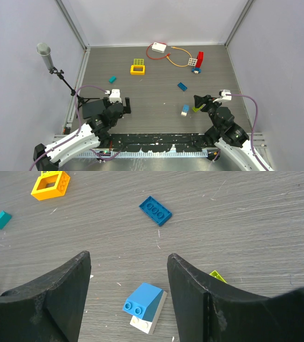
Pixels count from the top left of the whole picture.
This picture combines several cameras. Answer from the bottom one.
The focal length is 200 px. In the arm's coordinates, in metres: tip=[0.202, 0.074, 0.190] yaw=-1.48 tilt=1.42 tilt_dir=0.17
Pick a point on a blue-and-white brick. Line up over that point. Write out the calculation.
Blue-and-white brick: pixel (145, 306)
Where the gripper would land: (183, 302)
Gap right in the image ≈ -0.036 m
Gap up in the image ≈ -0.014 m
Image right, in the arm's axes = (cos(yaw), sin(yaw)) = (cos(-1.48), sin(-1.48)) = (0.091, -0.996)
Image up, in the arm's axes = (-sin(yaw), cos(yaw)) = (0.996, 0.091)
Move = gap right × image right + gap up × image up = -0.036 × (0.091, -0.996) + (-0.014) × (0.996, 0.091) = (-0.017, 0.035) m
Target = tip + move = (0.202, 0.074) + (-0.017, 0.035) = (0.185, 0.109) m
Distance to move = √((-0.017)² + 0.035²) = 0.039 m
Lined up before the move (within 0.02 m)? 0.039 ≥ 0.02, so no
